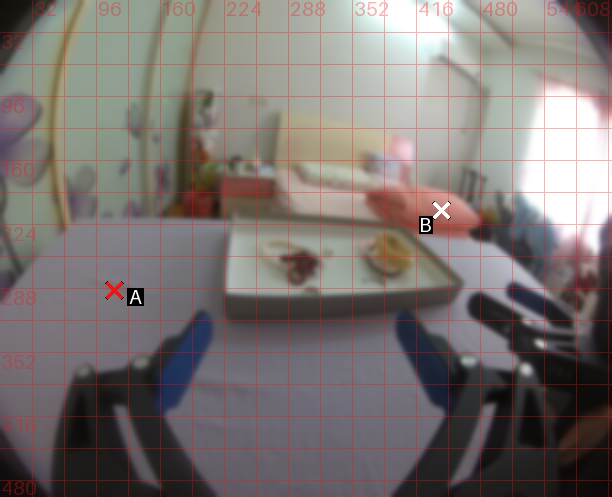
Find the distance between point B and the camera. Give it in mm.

1271 millimeters

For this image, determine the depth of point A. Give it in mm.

213 millimeters

